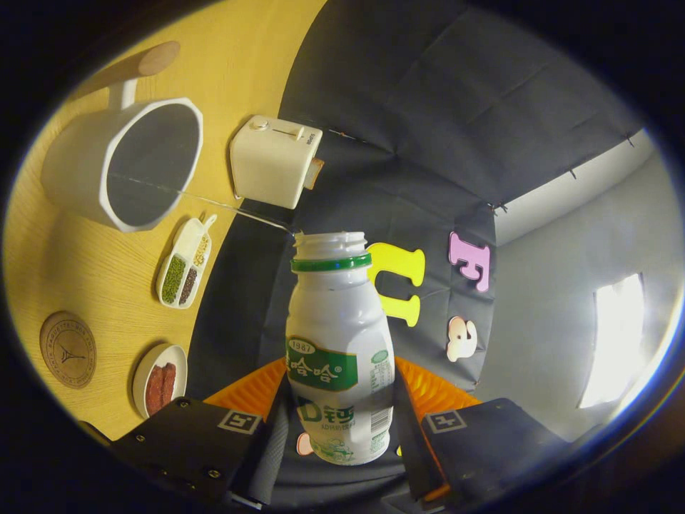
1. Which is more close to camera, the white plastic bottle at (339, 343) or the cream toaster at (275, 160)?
the white plastic bottle
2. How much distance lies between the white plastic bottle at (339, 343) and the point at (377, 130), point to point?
about 1.317 m
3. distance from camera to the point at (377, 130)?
about 1.095 m
